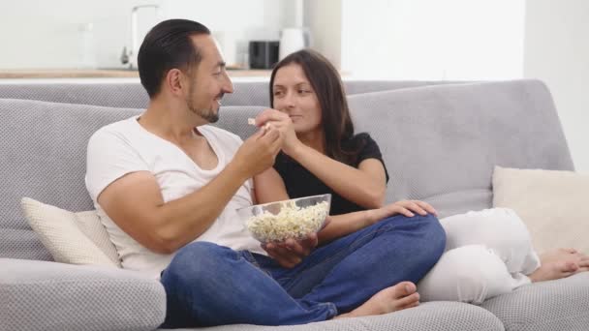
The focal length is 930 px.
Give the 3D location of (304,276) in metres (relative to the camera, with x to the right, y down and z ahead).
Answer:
(0.02, 0.26, 2.14)

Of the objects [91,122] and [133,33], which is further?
[133,33]

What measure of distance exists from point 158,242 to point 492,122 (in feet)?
4.88

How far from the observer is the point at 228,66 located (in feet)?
18.9

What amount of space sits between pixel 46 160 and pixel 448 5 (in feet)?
12.5

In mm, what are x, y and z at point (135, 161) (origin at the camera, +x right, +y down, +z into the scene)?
(-360, -10, 2096)

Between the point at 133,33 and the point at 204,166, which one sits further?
the point at 133,33

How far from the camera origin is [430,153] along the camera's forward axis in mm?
2912

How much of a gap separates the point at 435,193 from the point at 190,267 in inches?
49.9

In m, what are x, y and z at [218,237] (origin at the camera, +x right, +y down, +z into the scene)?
(-0.18, 0.17, 2.15)

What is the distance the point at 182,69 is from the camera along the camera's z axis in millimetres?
2271

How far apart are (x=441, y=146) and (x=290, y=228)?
3.43 ft

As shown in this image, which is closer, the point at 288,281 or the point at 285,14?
the point at 288,281

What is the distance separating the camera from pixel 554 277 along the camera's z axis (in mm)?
2355

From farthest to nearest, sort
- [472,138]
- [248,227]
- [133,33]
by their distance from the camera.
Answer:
[133,33] > [472,138] > [248,227]

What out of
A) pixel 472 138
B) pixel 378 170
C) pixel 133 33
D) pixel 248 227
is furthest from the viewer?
pixel 133 33

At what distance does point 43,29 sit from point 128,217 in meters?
3.61

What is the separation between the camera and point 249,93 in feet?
8.84

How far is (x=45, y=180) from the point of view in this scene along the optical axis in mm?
2123

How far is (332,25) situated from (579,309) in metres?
3.92

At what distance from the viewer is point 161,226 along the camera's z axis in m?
2.00

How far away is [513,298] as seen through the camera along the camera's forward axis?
2.11m

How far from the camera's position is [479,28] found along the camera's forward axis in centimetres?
535
